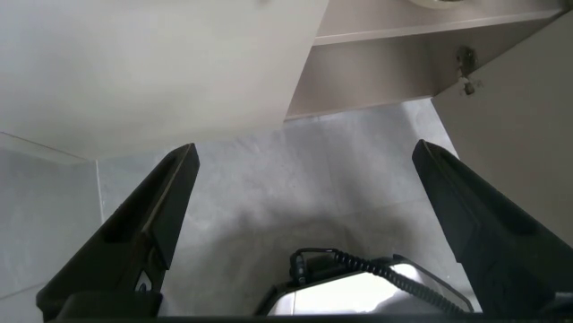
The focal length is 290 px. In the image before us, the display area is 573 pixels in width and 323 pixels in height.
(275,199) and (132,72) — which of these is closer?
(132,72)

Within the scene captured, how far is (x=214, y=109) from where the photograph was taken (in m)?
0.460

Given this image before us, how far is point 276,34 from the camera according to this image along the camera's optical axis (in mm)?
297

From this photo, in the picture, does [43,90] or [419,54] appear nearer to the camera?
[43,90]

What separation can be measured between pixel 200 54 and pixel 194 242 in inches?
19.25

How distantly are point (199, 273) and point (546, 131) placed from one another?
0.733 m

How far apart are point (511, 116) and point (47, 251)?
0.846m

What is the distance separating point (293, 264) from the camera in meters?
0.499

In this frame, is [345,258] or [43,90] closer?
[43,90]

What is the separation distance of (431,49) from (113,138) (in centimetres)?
69.3

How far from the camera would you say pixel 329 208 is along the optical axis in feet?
2.376

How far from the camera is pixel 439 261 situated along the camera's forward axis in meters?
0.764

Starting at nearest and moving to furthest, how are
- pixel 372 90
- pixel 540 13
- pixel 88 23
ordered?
pixel 88 23
pixel 540 13
pixel 372 90

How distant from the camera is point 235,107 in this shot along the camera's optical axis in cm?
47.2

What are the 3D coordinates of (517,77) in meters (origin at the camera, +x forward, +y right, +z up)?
(0.504, 0.404, 0.155)

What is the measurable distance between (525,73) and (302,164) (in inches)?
18.13

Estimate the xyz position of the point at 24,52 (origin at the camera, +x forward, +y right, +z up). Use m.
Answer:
(0.240, -0.218, 0.095)

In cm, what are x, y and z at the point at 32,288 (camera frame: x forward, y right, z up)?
(44.2, -38.7, -18.6)

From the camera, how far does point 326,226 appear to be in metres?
0.718

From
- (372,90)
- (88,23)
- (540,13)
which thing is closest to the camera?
(88,23)

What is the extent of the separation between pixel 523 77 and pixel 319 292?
0.500 m

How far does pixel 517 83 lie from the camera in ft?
1.665

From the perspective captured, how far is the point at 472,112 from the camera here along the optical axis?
611mm
